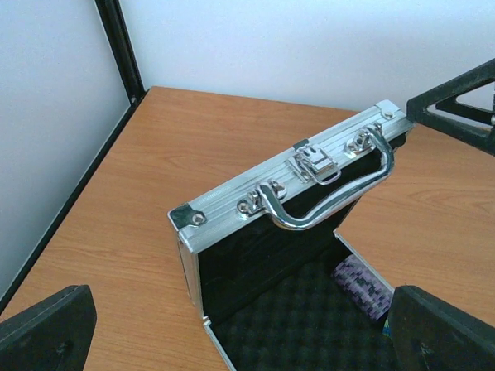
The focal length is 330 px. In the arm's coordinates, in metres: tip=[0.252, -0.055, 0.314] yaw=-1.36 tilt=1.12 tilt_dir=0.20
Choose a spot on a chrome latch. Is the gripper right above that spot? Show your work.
Chrome latch: at (312, 163)
Going straight down, the gripper lands: below the picture
Error right in the picture ≈ 0.049 m
Error up in the picture ≈ 0.117 m
Picture right, in the arm's axes = (cos(yaw), sin(yaw)) = (cos(-1.36), sin(-1.36)) = (0.209, -0.978)
Picture up, in the arm's axes = (-sin(yaw), cos(yaw)) = (0.978, 0.209)
Move = error right × picture right + error up × picture up = 0.049 × (0.209, -0.978) + 0.117 × (0.978, 0.209) = (0.125, -0.023) m
Target = tip + move = (0.252, -0.055) + (0.125, -0.023) = (0.377, -0.078) m
Distance to move = √(0.125² + (-0.023)²) = 0.127 m
Lined up (within 0.02 m)? 0.127 ≥ 0.02, so no
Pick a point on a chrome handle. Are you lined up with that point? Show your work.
Chrome handle: at (351, 191)
Going straight down, the gripper lands: below the picture
Error right in the picture ≈ 0.069 m
Error up in the picture ≈ 0.094 m
Picture right, in the arm's axes = (cos(yaw), sin(yaw)) = (cos(-1.36), sin(-1.36)) = (0.209, -0.978)
Picture up, in the arm's axes = (-sin(yaw), cos(yaw)) = (0.978, 0.209)
Move = error right × picture right + error up × picture up = 0.069 × (0.209, -0.978) + 0.094 × (0.978, 0.209) = (0.106, -0.048) m
Target = tip + move = (0.252, -0.055) + (0.106, -0.048) = (0.358, -0.103) m
Distance to move = √(0.106² + (-0.048)²) = 0.116 m
Lined up (within 0.02 m)? 0.116 ≥ 0.02, so no
